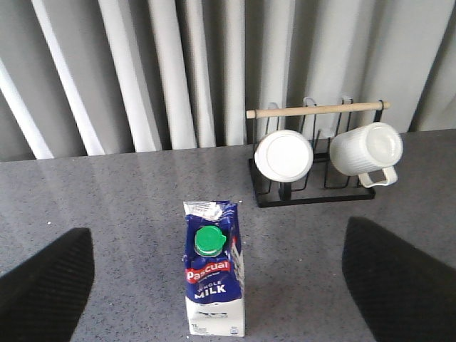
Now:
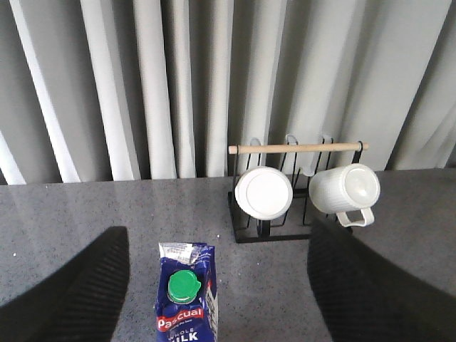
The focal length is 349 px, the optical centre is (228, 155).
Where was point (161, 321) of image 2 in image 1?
[190, 273]
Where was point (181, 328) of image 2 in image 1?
[209, 281]
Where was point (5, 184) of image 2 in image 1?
[34, 159]
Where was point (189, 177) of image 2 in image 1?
[210, 146]
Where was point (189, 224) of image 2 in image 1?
[211, 191]
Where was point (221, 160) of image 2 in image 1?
[240, 129]
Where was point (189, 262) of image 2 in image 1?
[214, 219]
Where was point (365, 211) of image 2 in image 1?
[387, 170]
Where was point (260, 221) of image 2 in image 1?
[281, 184]
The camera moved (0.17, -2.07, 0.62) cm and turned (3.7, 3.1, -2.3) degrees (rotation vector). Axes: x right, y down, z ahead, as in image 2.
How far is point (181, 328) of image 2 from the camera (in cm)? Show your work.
In image 1: (209, 281)
Lens distortion: small
Corrected for the turn = (209, 281) rotated by (-3.7, -3.1, 2.3) degrees = (184, 307)
Parallax in y = 307 − 328 = -21 px
Pixels from centre = 307 − 155 = 152 px
Depth = (focal length × move down − pixels from centre × move ahead) / parallax = (349 × (-2.07) − 152 × 0.62) / (-21) = (-722.43 − 94.24) / (-21) = -816.67 / (-21) = 38.9 cm
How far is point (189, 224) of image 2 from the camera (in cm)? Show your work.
In image 1: (211, 191)
Lens distortion: small
Corrected for the turn = (211, 191) rotated by (-3.7, -3.1, 2.3) degrees = (190, 213)
Parallax in y = 213 − 224 = -11 px
Pixels from centre = 213 − 155 = 58 px
Depth = (focal length × move down − pixels from centre × move ahead) / parallax = (349 × (-2.07) − 58 × 0.62) / (-11) = (-722.43 − 35.96) / (-11) = -758.39 / (-11) = 68.9 cm
